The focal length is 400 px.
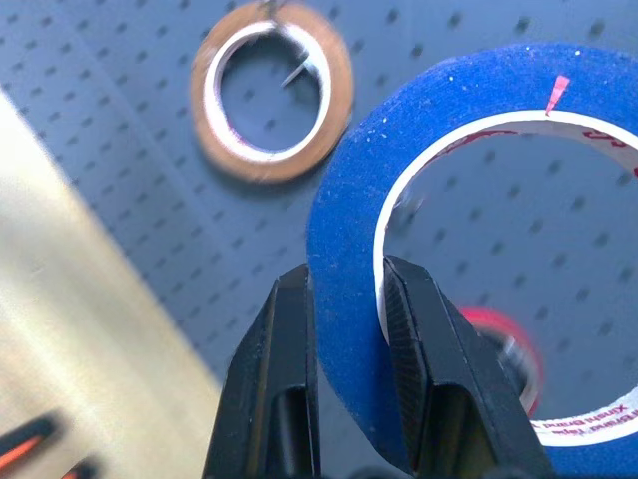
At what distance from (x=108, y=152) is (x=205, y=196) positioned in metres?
0.085

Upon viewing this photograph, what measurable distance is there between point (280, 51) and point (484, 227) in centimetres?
15.2

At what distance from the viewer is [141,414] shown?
0.920ft

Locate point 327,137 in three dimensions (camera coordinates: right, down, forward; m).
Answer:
(0.005, -0.058, 0.223)

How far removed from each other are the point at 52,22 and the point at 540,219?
0.341 m

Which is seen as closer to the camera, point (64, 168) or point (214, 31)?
point (214, 31)

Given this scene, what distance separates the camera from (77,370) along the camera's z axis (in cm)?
26.9

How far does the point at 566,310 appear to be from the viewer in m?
0.220

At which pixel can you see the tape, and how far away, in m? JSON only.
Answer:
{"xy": [350, 199], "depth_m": 0.101}

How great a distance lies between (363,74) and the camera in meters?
0.218

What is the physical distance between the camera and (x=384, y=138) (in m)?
0.101

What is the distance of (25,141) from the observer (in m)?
0.294

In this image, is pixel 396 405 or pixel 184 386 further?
pixel 184 386

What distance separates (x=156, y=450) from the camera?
276 millimetres

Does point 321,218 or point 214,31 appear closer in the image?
point 321,218

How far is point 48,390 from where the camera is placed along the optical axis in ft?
0.835

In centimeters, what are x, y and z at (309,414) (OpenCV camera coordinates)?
(-0.2, 2.8, 6.3)

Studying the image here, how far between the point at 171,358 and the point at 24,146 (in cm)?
19.7
